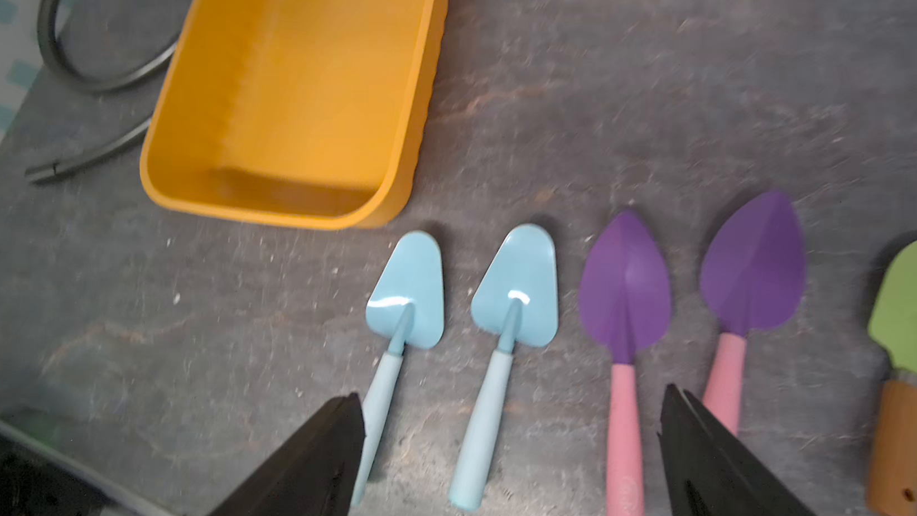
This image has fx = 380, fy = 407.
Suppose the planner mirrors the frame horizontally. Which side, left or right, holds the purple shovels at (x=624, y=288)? left
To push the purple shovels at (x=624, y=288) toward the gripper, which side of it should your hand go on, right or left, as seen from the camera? right
